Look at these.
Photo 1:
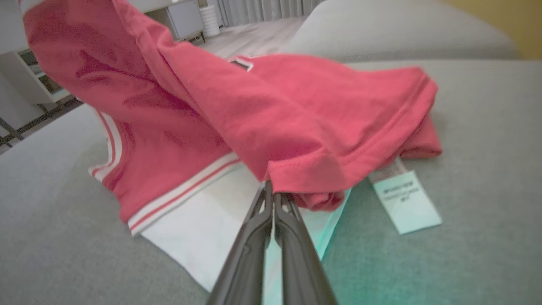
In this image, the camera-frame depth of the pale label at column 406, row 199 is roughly 5.0 inches.
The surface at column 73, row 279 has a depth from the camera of 5.5 inches.
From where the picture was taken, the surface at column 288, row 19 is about 118.2 inches away.
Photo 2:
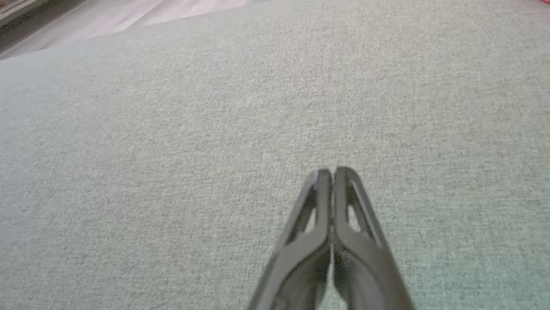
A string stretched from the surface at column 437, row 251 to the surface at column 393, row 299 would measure 3.8 inches.
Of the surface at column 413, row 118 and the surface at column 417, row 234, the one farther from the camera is the surface at column 413, row 118.
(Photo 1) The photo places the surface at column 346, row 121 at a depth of 5.9 inches.
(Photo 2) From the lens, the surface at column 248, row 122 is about 9.4 inches away.
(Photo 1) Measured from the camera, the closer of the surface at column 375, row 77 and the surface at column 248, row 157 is the surface at column 248, row 157.
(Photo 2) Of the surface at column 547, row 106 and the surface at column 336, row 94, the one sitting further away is the surface at column 336, row 94.
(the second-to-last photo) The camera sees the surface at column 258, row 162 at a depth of 4.8 inches.
